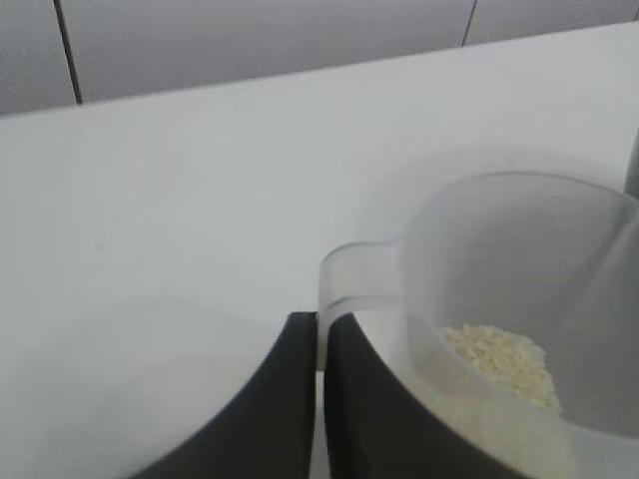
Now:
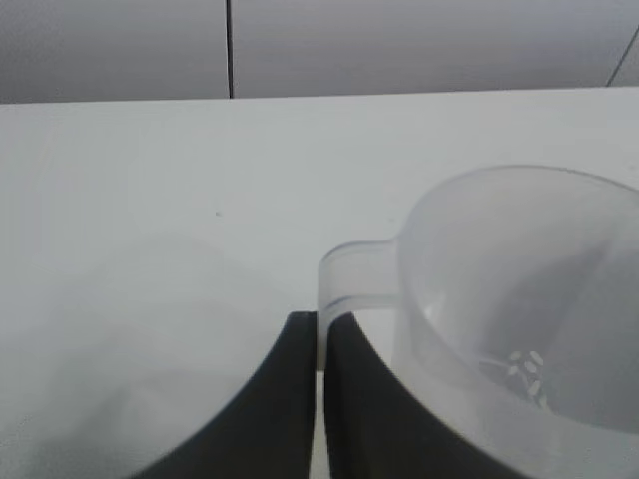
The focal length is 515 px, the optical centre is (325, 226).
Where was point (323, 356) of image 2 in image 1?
on the gripper
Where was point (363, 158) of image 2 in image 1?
[262, 183]
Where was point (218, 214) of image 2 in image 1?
[112, 276]
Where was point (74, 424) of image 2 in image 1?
out of view
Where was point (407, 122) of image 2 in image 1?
[297, 139]
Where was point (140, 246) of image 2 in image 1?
[19, 338]
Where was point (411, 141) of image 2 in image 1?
[307, 157]
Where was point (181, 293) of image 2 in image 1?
[87, 382]
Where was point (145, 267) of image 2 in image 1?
[32, 362]
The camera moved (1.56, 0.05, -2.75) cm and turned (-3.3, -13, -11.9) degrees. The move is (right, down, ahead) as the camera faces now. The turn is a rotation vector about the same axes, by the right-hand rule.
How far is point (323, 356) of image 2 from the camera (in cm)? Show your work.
Same point in image 1: it moves with the camera, so can't triangulate
Estimated depth ≈ 10.7 cm
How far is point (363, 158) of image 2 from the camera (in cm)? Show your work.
Same point in image 1: (262, 183)
Lens distortion: small
With the camera's turn undone = (262, 183) rotated by (3.3, 13, 11.9) degrees = (392, 153)
Disparity in x = 392 - 363 = 29 px
Pixels from centre = 392 - 325 = 67 px
Depth = (focal length * move right - pixels from centre * move ahead) / disparity = (515 * 1.56 - 67 * (-2.75)) / 29 = (803.4 - (-184.25)) / 29 = 987.65 / 29 = 34.1 cm
